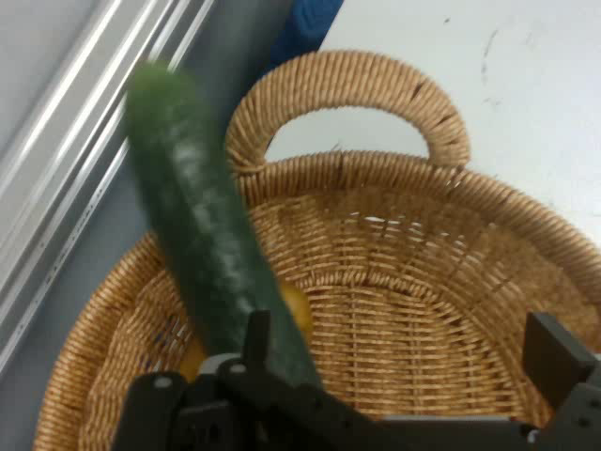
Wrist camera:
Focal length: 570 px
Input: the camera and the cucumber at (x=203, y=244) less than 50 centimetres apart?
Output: Yep.
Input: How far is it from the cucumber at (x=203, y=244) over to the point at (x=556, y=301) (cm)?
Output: 16.5 centimetres.
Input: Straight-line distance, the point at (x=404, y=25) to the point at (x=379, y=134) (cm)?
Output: 8.2 centimetres.
